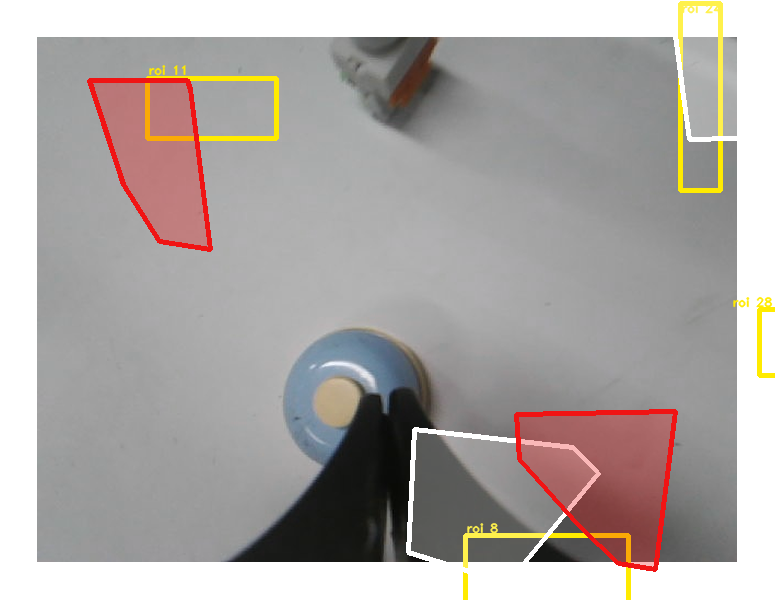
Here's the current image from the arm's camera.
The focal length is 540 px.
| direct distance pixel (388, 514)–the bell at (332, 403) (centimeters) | 12.0 |
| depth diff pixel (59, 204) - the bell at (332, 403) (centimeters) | 7.4 |
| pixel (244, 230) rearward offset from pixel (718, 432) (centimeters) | 4.1 |
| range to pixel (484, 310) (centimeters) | 25.0 |
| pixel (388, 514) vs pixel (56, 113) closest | pixel (388, 514) |
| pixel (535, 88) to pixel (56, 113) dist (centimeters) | 25.2 |
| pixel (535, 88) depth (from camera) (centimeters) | 26.5 |
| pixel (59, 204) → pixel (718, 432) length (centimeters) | 33.2 |
